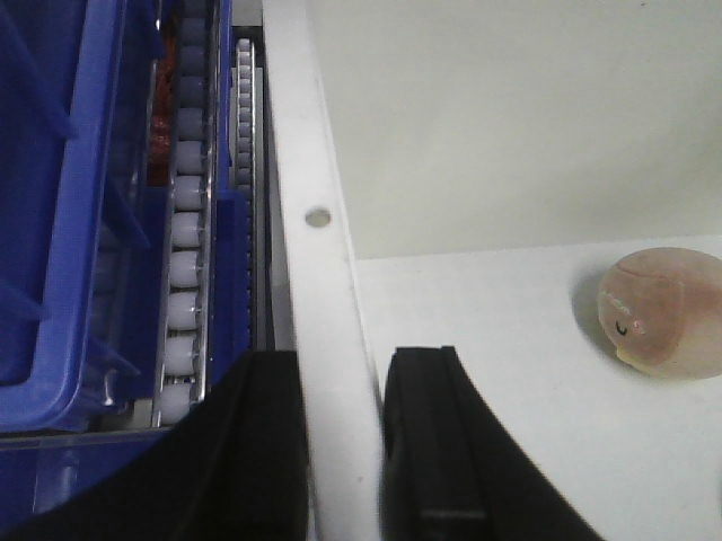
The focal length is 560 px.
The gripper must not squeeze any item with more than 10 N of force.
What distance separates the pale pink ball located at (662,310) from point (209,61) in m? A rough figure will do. 0.43 m or so.
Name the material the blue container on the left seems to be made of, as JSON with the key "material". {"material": "plastic"}
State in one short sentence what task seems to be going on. A gripper seems to be picking items from a bin beside a roller conveyor.
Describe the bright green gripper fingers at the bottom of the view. The gripper fingers are black, not green.
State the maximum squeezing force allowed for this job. 10 N
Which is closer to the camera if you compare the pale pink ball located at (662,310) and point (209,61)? Closer: the pale pink ball located at (662,310)
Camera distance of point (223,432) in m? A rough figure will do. Looks like 0.09 m.
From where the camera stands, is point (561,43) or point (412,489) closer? Point (412,489) is nearer.
